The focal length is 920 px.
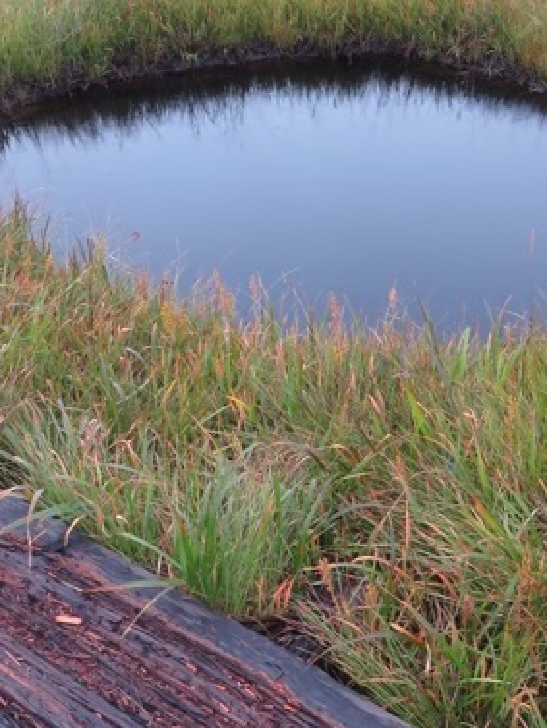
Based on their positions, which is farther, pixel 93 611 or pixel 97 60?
pixel 97 60

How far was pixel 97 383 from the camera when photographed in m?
2.22

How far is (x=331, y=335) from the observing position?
2.47 metres

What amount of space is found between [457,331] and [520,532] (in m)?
1.23

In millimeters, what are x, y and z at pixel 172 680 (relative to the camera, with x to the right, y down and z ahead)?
(-151, 474, 1427)

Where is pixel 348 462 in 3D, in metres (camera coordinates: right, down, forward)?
(0.16, 0.20, 1.95)

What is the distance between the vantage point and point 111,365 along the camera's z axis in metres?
2.21

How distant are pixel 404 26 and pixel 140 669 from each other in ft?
14.6

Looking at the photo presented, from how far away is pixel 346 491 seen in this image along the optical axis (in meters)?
1.91

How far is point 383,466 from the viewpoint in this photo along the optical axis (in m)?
1.92

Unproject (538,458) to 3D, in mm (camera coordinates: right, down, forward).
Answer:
(511, 180, 1778)

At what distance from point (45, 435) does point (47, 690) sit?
0.65 m

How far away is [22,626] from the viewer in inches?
59.5

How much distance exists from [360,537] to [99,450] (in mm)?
555

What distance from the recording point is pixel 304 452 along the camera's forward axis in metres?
1.95

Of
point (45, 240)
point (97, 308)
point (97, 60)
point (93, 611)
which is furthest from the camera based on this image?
point (97, 60)

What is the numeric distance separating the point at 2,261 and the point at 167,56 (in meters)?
2.81

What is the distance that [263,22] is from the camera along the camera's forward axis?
17.1 feet

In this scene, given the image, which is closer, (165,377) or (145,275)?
(165,377)

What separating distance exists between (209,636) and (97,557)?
282mm

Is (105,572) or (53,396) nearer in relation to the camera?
(105,572)

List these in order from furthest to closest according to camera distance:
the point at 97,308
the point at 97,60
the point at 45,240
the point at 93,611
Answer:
the point at 97,60 > the point at 45,240 > the point at 97,308 > the point at 93,611

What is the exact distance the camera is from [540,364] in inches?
84.4
